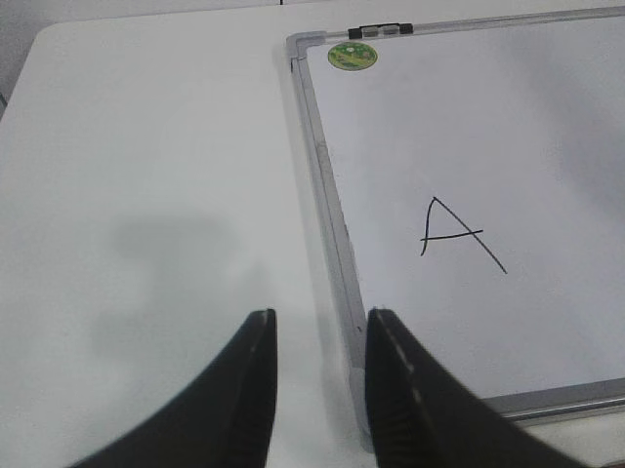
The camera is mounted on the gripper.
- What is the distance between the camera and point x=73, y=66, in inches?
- Around 20.7 in.
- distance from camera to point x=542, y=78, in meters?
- Roughly 0.500 m.
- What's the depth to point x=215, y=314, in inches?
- Its depth is about 13.5 in.
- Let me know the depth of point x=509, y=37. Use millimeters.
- Point x=509, y=37 sits about 548 mm away.
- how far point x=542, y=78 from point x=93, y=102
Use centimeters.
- Just about 45.9 cm.
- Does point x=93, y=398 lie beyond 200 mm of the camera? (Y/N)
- Y.
